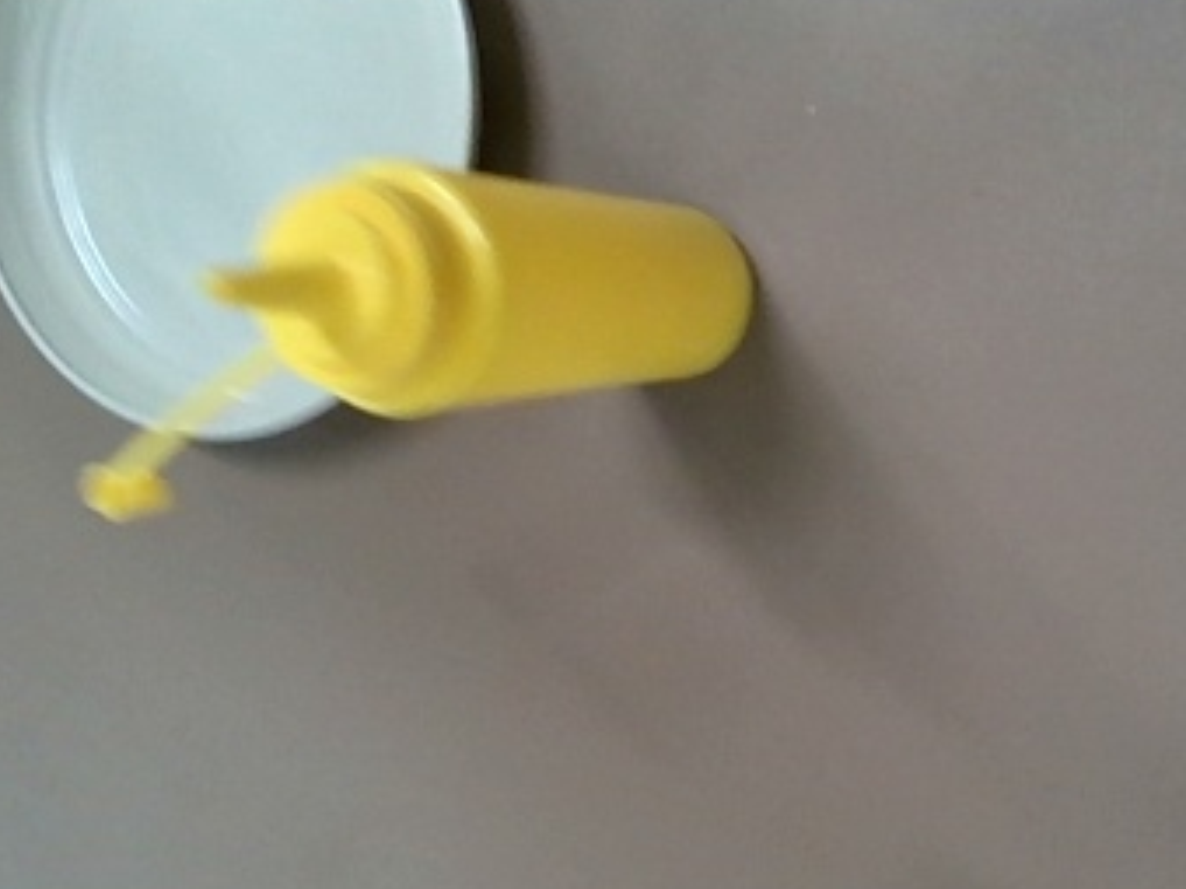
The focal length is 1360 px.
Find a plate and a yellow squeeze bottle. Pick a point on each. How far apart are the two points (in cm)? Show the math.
Plate: pixel (211, 15), depth ≈ 41.8 cm
Yellow squeeze bottle: pixel (421, 292), depth ≈ 23.6 cm
Difference in the image plane ≈ 15.5 cm
Depth difference = 41.8 − 23.6 = 18.2 cm
Total distance = √(difference in the image plane² + depth difference²) = √(15.5² + 18.2²) = 23.9 cm
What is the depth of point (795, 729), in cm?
36.3
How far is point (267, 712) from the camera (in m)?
0.43
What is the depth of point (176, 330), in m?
0.42
